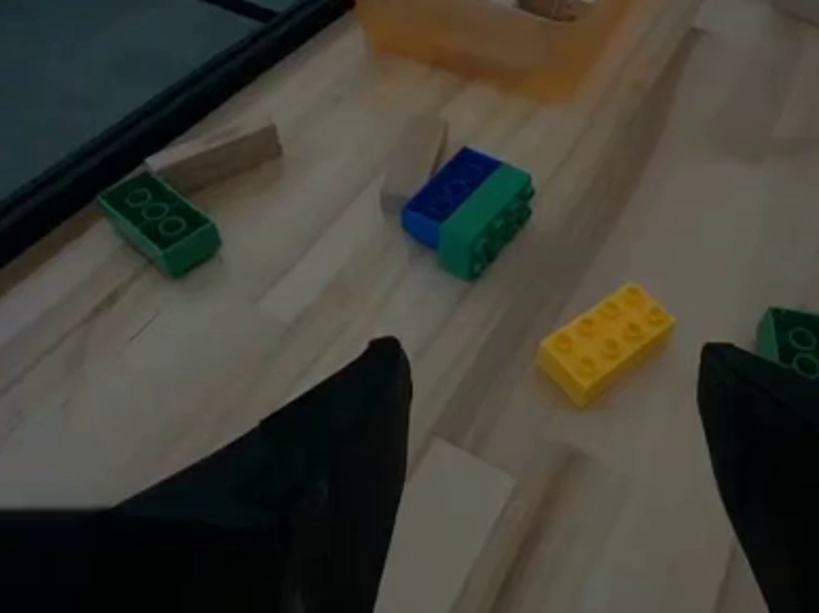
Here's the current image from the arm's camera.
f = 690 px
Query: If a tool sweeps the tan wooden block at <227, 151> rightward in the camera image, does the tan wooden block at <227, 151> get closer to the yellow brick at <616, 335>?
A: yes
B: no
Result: A
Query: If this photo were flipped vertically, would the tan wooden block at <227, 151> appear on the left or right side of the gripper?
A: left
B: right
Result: A
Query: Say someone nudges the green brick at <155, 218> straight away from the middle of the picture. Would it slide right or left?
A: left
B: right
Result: A
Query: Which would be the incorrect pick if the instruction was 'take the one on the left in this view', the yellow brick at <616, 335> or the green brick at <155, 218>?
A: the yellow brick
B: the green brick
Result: A
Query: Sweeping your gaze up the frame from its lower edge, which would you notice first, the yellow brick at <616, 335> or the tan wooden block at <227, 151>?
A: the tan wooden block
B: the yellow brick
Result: B
